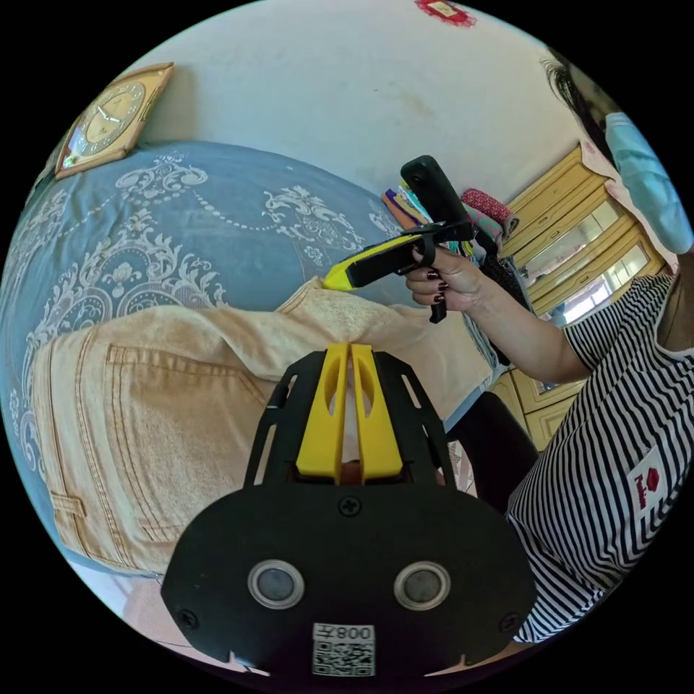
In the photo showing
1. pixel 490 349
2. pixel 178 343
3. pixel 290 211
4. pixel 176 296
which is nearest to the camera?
pixel 178 343

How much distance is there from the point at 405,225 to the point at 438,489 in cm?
129.6

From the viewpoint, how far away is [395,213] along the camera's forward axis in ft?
3.453

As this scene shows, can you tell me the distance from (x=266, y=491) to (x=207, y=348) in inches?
9.66

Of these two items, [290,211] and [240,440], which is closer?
[240,440]

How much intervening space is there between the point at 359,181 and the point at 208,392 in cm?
138.0

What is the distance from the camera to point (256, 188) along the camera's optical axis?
1.607ft

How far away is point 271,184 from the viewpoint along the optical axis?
539 millimetres

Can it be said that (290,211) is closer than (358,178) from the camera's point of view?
Yes

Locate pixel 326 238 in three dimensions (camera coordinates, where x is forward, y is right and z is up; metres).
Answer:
(0.564, -0.076, 0.358)

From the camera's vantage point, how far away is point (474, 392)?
0.648 meters

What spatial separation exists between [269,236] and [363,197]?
81.6 cm

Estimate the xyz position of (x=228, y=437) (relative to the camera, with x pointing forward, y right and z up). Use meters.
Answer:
(0.209, -0.150, -0.100)

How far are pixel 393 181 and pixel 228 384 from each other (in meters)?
1.483

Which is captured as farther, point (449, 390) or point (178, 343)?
point (449, 390)

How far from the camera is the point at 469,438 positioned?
0.665m

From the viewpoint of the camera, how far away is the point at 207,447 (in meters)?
0.188

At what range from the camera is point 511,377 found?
1.744m

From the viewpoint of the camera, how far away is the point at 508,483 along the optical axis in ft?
1.454

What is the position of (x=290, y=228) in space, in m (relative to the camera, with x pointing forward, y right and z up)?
(0.492, -0.169, 0.352)

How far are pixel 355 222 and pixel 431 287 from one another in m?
0.680

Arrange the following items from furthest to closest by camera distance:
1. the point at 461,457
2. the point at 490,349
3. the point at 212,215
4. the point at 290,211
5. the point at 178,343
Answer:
1. the point at 461,457
2. the point at 490,349
3. the point at 290,211
4. the point at 212,215
5. the point at 178,343

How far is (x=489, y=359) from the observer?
33.72 inches
